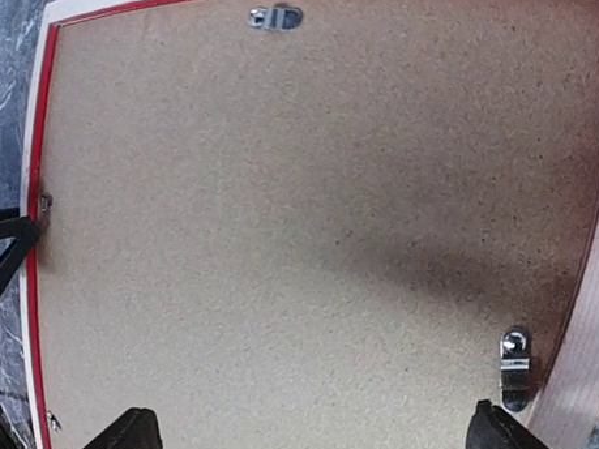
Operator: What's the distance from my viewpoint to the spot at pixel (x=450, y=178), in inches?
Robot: 4.5 in
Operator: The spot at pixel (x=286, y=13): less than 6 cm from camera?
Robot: no
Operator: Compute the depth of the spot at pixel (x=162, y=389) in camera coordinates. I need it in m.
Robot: 0.195 m
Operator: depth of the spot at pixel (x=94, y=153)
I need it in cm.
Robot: 21.6 cm
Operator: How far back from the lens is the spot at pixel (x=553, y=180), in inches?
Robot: 3.8 in
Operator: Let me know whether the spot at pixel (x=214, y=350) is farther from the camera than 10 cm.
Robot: yes
